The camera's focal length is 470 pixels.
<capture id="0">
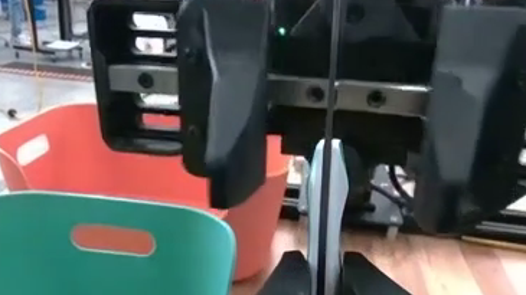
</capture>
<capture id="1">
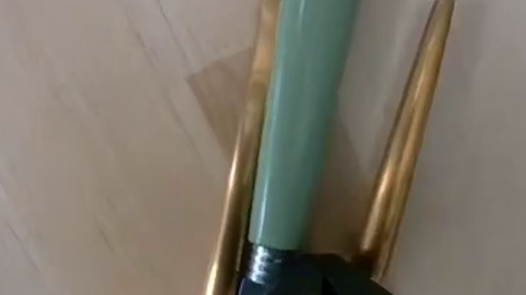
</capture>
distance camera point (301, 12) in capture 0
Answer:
Around 17.6 centimetres.
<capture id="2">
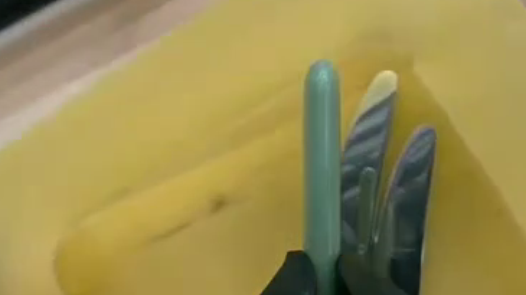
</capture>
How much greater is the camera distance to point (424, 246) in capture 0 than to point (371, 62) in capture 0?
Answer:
Looks like 37.5 centimetres.
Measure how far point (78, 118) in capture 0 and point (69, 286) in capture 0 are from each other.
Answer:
Just about 26.1 centimetres.
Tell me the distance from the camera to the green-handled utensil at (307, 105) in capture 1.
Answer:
Looks like 10.3 centimetres.
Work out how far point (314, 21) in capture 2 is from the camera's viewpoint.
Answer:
18.3 centimetres from the camera.
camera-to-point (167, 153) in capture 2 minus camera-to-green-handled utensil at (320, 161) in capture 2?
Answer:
Point (167, 153) in capture 2 is 7.7 centimetres farther back.
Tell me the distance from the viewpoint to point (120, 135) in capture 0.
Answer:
The depth is 18.5 centimetres.
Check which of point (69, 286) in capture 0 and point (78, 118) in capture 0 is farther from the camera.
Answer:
Point (78, 118) in capture 0 is further away.
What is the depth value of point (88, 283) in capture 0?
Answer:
It's about 34.1 centimetres away.
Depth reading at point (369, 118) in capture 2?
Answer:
Around 16.6 centimetres.
